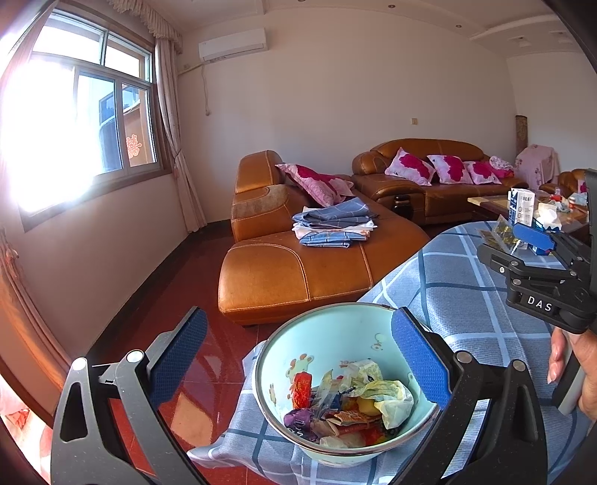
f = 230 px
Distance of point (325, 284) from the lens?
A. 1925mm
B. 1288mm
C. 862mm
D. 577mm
C
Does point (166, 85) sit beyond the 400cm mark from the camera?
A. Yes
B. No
B
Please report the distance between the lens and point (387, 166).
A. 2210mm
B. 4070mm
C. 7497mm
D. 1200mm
A
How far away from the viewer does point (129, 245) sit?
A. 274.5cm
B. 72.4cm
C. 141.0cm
C
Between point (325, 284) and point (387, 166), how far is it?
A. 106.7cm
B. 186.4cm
B
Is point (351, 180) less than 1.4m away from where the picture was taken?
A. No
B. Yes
A
